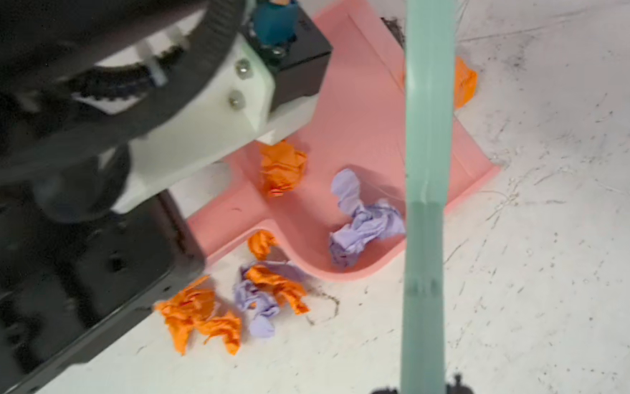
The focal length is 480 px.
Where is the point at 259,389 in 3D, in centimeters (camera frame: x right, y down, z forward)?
(-2.7, 10.2, 30.6)

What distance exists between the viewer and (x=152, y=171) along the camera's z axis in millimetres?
176

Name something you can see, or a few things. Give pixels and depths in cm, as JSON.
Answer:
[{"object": "teal brush", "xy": [428, 19], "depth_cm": 8.8}]

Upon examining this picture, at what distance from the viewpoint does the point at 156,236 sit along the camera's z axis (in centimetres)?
17.4

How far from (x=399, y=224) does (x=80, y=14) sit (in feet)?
0.735

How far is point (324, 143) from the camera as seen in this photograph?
0.317 metres

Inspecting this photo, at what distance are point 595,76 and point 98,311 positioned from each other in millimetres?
280

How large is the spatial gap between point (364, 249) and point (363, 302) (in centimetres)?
2.9

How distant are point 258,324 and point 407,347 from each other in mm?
219

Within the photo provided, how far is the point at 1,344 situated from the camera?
0.571 feet

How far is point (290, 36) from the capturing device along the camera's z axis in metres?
0.186

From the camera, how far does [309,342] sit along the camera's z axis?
0.989ft

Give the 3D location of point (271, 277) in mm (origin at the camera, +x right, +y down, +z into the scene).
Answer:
(-22, 43, 303)

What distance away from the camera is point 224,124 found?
0.193 m

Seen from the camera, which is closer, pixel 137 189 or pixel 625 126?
pixel 137 189

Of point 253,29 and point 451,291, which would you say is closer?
point 253,29

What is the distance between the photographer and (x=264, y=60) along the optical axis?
18.1cm

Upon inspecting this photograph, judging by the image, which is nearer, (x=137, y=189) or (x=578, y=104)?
(x=137, y=189)
